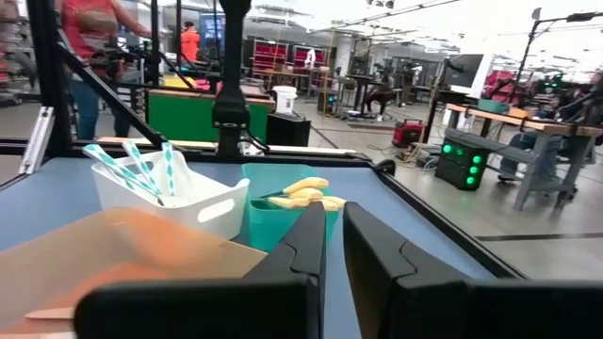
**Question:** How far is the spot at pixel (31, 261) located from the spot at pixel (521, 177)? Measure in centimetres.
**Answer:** Best guess: 420.2 cm.

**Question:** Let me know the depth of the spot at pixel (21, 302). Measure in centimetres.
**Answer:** Depth: 27.1 cm.

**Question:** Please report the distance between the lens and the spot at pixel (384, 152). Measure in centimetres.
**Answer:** It's roughly 437.6 cm from the lens.

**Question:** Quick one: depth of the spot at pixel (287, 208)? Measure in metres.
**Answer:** Roughly 0.390 m from the viewpoint.

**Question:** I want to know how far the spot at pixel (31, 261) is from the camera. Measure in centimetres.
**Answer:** About 27.4 cm.

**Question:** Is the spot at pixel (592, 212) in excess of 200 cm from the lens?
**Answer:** Yes

